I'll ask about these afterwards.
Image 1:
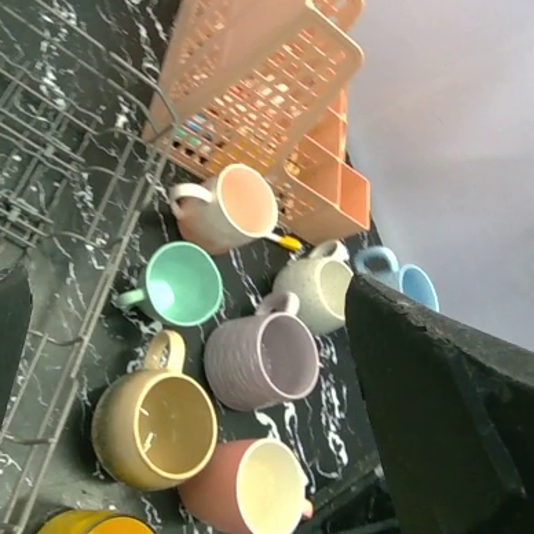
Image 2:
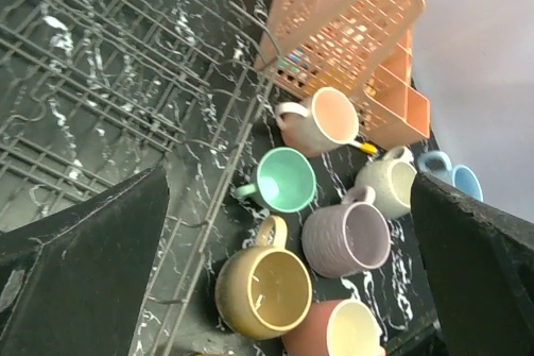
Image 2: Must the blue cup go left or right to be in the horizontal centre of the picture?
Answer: left
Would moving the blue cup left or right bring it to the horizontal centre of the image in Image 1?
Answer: left
